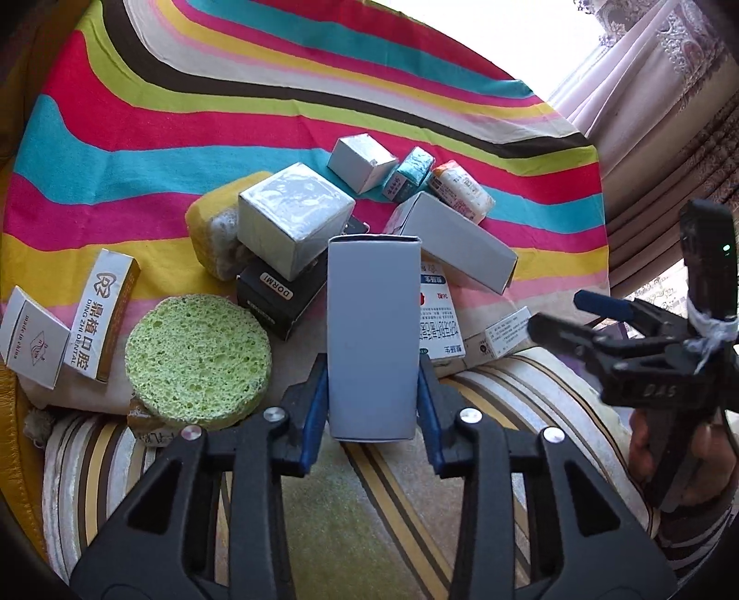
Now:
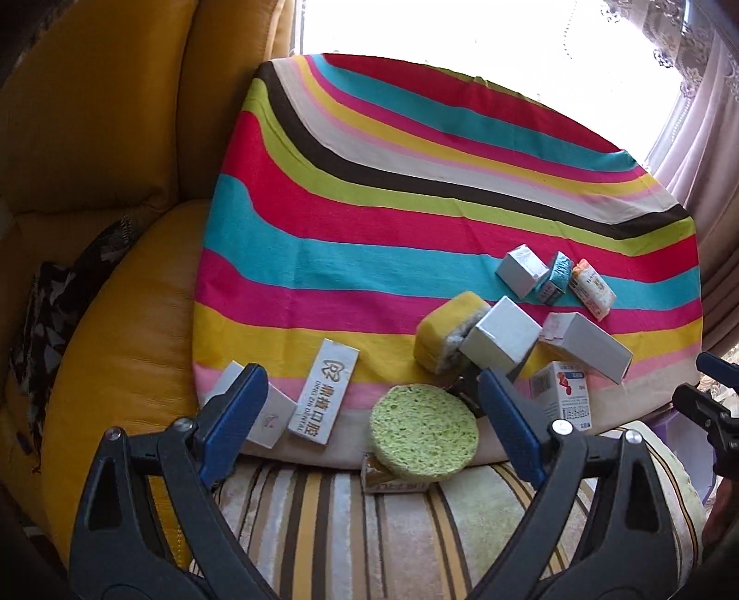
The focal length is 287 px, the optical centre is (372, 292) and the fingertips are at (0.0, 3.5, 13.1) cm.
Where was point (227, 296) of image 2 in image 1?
[29, 222]
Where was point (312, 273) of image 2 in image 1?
[113, 183]
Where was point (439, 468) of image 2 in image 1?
[200, 410]
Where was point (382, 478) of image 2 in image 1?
[147, 425]
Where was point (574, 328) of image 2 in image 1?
[419, 212]
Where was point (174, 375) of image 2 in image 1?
out of view
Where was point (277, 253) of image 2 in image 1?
[84, 170]
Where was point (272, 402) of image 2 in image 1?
[33, 326]
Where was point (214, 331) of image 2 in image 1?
[14, 262]
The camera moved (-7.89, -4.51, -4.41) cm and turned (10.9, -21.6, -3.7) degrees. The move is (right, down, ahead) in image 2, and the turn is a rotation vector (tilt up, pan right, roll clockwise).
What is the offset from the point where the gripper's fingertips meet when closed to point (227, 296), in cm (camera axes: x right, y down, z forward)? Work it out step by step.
Same point in image 1: (29, 222)
Lens distortion: too large to triangulate
Estimated depth ≈ 22.1 cm
Right of the camera ≈ -12.3 cm
Down from the camera ≈ 0.3 cm
Offset = (right, down, depth) - fingertips = (-12.3, 0.3, 22.1) - (0.0, 3.5, 13.1) = (-12.3, -3.2, 9.0) cm
Would the fingertips close on that exact spot? no
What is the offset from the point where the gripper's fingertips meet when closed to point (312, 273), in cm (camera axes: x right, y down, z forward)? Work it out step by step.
Same point in image 1: (113, 183)
Lens distortion: too large to triangulate
Estimated depth ≈ 27.3 cm
Right of the camera = (x - centre x) × depth / focal length = (312 - 372) × 27.3 / 287 = -5.7 cm
Down from the camera = (y - centre y) × depth / focal length = (273 - 292) × 27.3 / 287 = -1.8 cm
Offset = (right, down, depth) - fingertips = (-5.7, -1.8, 27.3) - (0.0, 3.5, 13.1) = (-5.7, -5.3, 14.2) cm
Would the fingertips close on that exact spot? no
